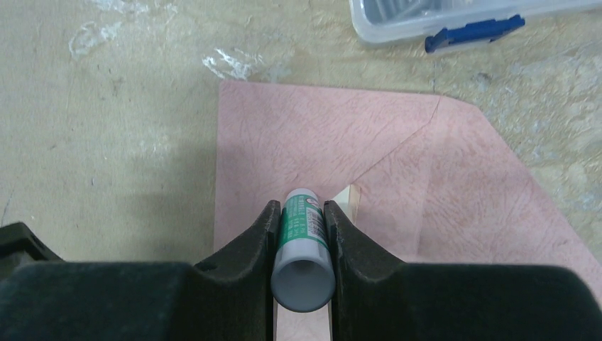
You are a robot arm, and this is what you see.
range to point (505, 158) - 152 millimetres
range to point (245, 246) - 97 millimetres
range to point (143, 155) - 169 millimetres
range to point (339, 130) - 157 millimetres
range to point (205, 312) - 48 millimetres
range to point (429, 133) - 153 millimetres
